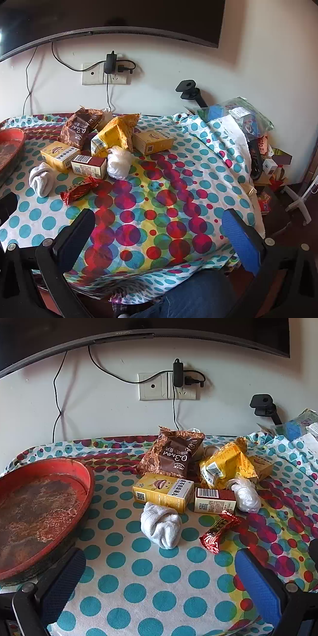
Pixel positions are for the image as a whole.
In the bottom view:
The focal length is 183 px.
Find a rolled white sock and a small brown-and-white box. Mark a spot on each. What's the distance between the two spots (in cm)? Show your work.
Rolled white sock: at (162, 526), depth ≈ 21.5 cm
Small brown-and-white box: at (215, 500), depth ≈ 25.8 cm
Gap across the image ≈ 8.2 cm
Depth gap = 25.8 - 21.5 = 4.3 cm
Straight-line distance = sqrt(gap across the image^2 + depth gap^2) = sqrt(8.2^2 + 4.3^2) = 9.3 cm
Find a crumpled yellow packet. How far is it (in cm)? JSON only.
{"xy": [225, 464], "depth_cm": 28.7}
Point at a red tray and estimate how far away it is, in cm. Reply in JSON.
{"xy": [23, 515], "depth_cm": 27.4}
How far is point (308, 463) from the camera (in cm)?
35.1
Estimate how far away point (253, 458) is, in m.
0.357
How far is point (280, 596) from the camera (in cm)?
5.7
